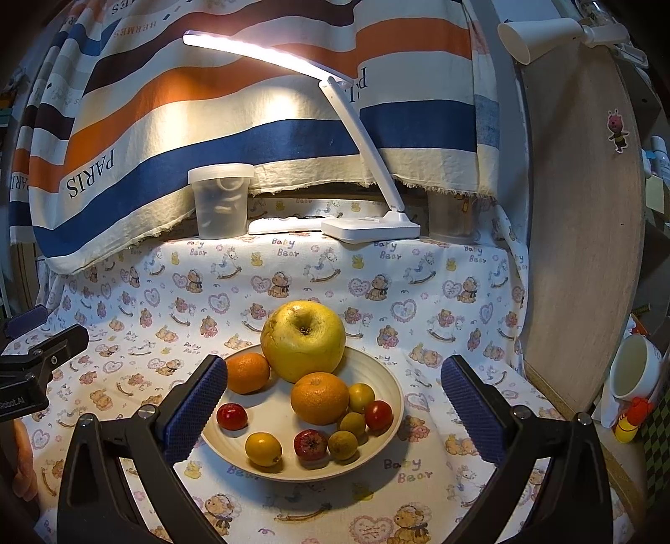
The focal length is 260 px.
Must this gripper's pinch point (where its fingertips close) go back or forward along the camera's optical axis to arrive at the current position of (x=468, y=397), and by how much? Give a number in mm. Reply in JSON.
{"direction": "back", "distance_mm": 50}

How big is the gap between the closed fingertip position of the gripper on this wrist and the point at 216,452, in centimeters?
12.3

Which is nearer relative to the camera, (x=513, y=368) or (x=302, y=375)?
(x=302, y=375)

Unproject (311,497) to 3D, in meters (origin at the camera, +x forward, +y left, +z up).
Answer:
(0.136, 0.017, -0.155)

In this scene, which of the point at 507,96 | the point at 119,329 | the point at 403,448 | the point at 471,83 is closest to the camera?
the point at 403,448

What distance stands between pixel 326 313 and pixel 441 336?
0.177 meters

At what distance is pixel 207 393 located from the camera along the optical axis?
84 mm

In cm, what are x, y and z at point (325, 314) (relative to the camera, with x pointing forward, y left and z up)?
(25.5, 1.0, -3.2)

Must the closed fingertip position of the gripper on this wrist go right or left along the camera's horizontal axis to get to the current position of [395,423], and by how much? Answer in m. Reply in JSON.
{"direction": "right", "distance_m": 0.049}

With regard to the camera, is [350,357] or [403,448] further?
[350,357]

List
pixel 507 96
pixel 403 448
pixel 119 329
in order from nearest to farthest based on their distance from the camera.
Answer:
pixel 403 448 → pixel 507 96 → pixel 119 329

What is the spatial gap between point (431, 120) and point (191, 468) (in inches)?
16.95

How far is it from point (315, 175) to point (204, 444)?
0.389 metres

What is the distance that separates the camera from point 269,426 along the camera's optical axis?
0.203 meters

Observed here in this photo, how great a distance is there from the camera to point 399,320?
0.350m

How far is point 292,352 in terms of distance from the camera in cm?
23.1

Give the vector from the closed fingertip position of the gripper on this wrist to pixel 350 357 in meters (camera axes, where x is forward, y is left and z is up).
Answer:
(0.161, -0.017, -0.051)

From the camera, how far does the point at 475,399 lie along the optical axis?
0.243 ft

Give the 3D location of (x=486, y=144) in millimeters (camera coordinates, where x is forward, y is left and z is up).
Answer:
(224, -172, 158)

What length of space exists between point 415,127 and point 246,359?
0.327 metres

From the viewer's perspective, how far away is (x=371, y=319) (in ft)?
1.160

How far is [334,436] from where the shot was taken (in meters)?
0.174

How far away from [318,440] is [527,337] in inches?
13.11

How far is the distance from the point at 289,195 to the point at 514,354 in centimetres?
45.6

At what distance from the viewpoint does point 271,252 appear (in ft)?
1.075

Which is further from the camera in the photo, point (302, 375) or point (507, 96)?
point (507, 96)

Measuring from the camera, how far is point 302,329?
0.249 meters
